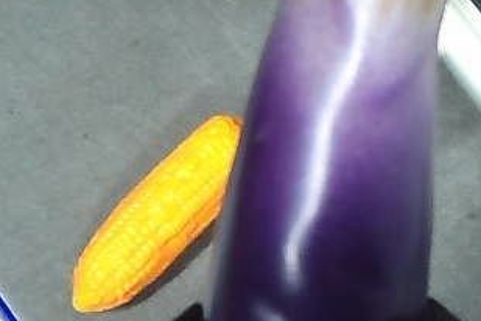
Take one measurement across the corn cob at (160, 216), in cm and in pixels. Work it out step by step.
Real span ≈ 4.6 cm
Edges: (132, 188), (189, 245)
Apparent span = sqrt((189 - 132)^2 + (245 - 188)^2) = 81 px
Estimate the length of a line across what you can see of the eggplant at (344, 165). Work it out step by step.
Real span ≈ 2.9 cm
Edges: (237, 159), (431, 171)
Apparent span = sqrt((431 - 237)^2 + (171 - 159)^2) = 194 px
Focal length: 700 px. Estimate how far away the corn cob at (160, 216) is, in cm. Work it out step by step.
Depth = focal length * real span / apparent span = 700 * 4.6 / 81 = 39.8 cm
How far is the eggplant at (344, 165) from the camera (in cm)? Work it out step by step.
Depth = focal length * real span / apparent span = 700 * 2.9 / 194 = 10.5 cm
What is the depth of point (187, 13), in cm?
46.2
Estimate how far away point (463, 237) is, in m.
0.450
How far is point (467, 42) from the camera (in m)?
0.446
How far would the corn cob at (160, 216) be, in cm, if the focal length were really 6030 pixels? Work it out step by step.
Depth = focal length * real span / apparent span = 6030 * 4.6 / 81 = 342.4 cm
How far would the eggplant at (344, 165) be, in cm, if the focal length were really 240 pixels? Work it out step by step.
Depth = focal length * real span / apparent span = 240 * 2.9 / 194 = 3.6 cm
